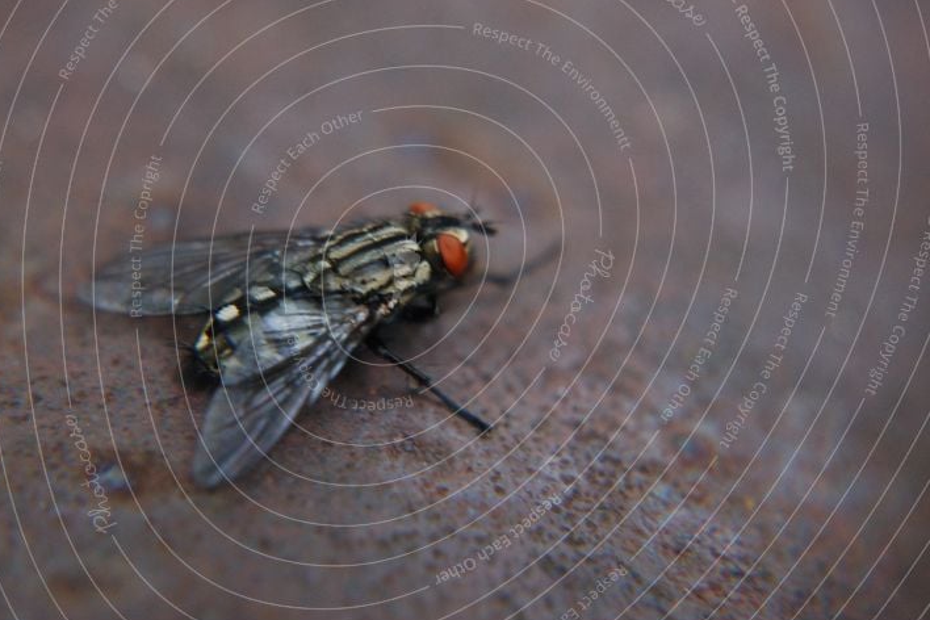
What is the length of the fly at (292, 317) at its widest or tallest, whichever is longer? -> Probably 0.5 inches.
